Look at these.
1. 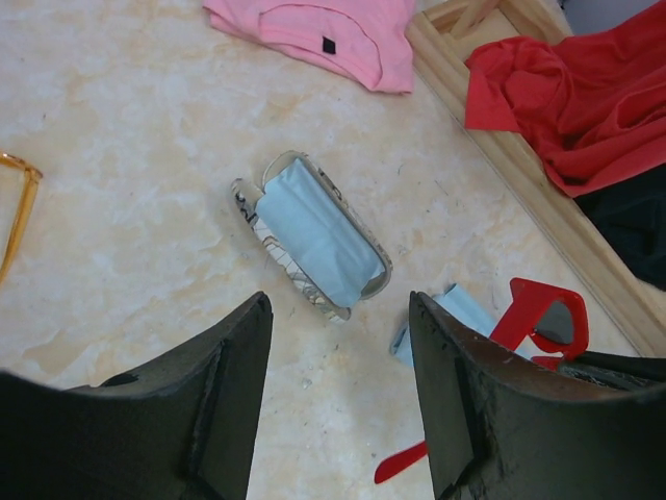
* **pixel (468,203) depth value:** 49 cm
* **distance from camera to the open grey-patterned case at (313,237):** 40 cm
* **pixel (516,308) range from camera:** 24 cm
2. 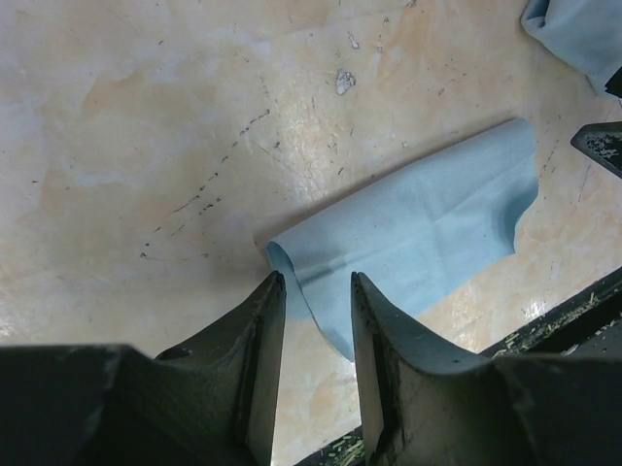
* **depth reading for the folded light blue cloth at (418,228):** 17 cm
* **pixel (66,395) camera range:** 3 cm
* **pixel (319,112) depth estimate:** 14 cm
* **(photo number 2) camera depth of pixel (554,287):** 24 cm
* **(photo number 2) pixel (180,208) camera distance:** 13 cm
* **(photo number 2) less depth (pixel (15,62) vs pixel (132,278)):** pixel (15,62)
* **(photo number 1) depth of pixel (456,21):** 55 cm
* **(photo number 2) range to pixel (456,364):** 6 cm
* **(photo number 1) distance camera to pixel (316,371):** 37 cm
